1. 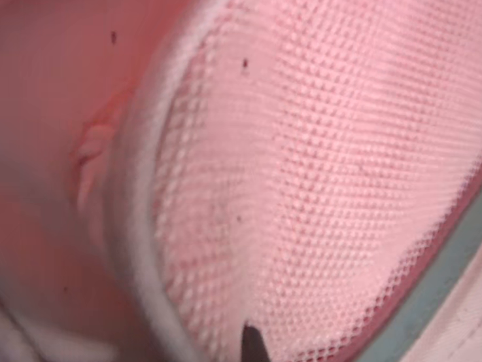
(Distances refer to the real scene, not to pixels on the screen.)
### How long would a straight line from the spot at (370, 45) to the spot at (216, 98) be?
Close to 1.6 in.

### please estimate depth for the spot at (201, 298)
The spot at (201, 298) sits about 3.1 in away.

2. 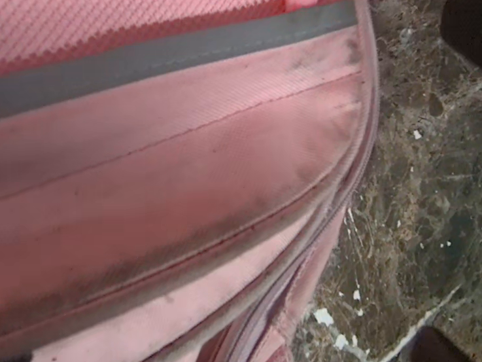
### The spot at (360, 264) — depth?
11.9 in or so.

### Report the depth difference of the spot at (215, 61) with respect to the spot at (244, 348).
I'd say -2.6 in.

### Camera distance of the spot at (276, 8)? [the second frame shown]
It's about 5.3 in away.

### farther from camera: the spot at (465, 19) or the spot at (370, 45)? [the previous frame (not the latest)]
I'd go with the spot at (465, 19).

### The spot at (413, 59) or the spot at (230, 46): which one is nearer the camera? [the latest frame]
It looks like the spot at (230, 46) is nearer.

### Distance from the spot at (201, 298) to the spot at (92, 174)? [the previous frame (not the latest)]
1.3 in

